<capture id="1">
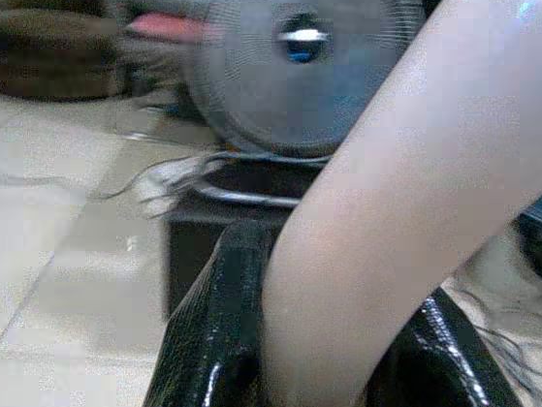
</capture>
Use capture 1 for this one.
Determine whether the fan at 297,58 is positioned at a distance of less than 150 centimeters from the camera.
yes
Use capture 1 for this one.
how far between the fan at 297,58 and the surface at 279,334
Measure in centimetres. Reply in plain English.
About 72.6 centimeters.
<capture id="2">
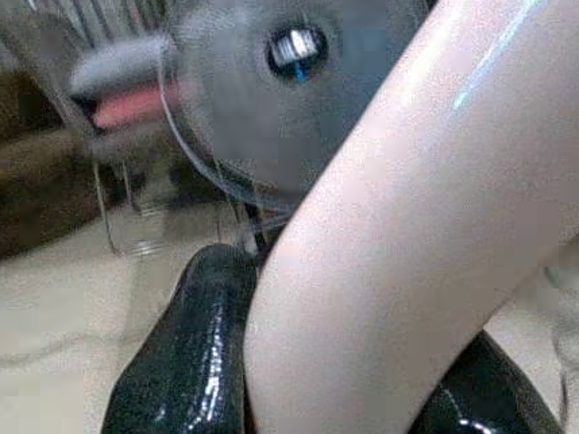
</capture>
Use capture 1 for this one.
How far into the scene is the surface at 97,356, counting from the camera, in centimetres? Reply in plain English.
Looks like 79.4 centimeters.
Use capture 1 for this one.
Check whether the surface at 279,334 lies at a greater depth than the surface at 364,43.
no
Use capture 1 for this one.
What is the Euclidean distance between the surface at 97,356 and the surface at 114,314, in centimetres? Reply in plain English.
Around 9.9 centimeters, point to point.
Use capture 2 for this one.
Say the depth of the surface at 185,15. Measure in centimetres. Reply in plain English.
Depth: 82.3 centimeters.
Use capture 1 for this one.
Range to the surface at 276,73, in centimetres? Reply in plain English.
Roughly 74.1 centimeters from the viewpoint.
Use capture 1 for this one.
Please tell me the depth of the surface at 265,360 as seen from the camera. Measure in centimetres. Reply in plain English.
6.2 centimeters, roughly.
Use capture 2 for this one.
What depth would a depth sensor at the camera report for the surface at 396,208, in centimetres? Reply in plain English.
The surface at 396,208 sits about 5.9 centimeters away.
